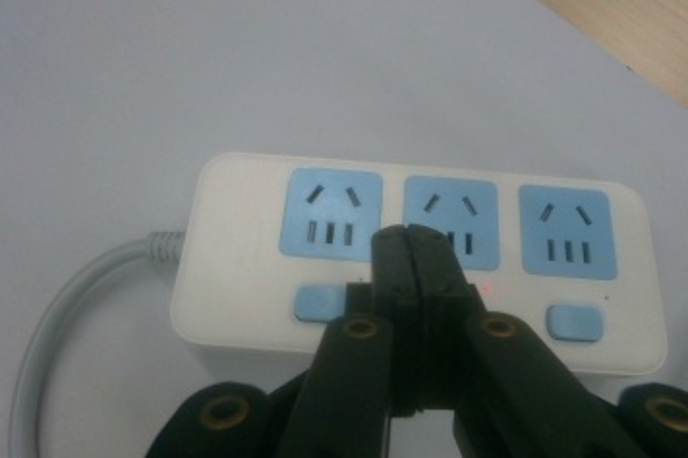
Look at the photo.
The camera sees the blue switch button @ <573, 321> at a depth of 13.9 cm.
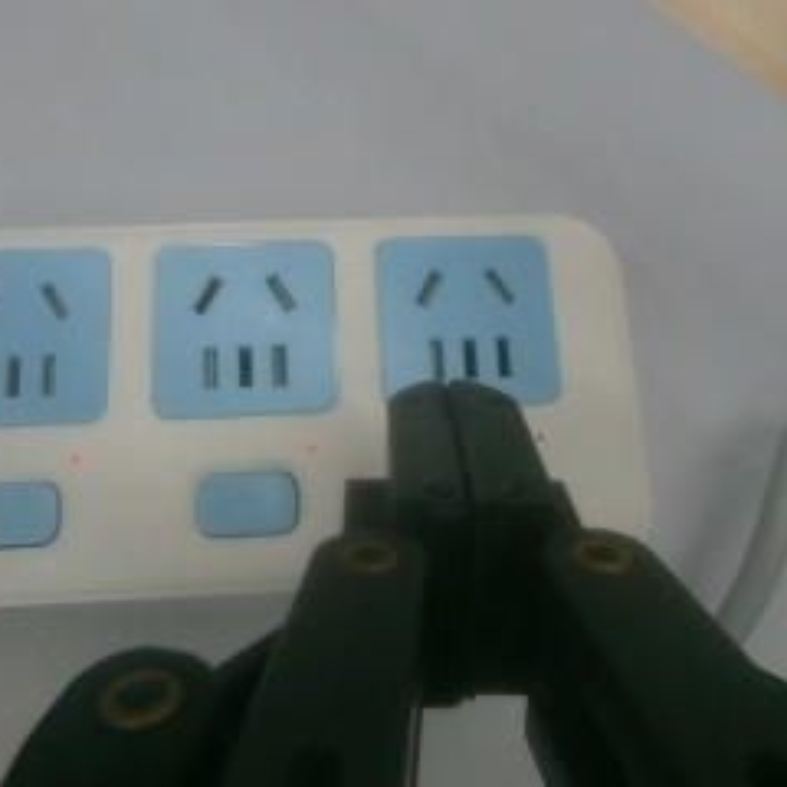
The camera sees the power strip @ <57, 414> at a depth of 12.8 cm.
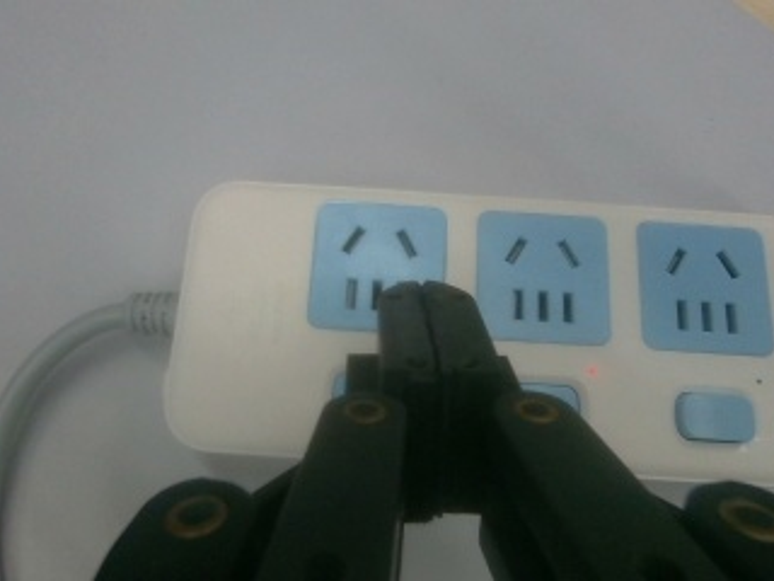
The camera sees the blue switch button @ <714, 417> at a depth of 12.7 cm.
